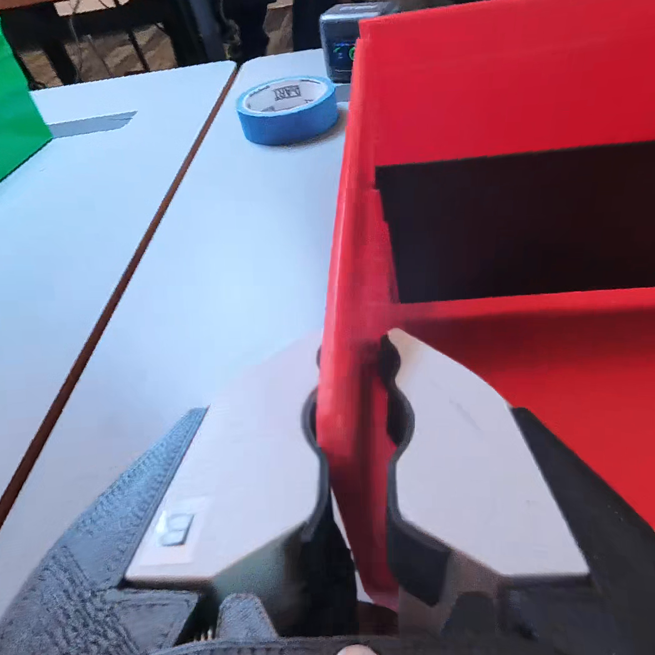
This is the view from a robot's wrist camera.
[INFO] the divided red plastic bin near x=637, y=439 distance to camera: 6.5 in
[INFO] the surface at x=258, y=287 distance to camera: 11.1 in
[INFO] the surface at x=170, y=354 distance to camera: 10.0 in
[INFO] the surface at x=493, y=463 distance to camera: 3.2 in
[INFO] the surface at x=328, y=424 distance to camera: 3.6 in
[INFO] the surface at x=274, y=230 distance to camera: 12.8 in
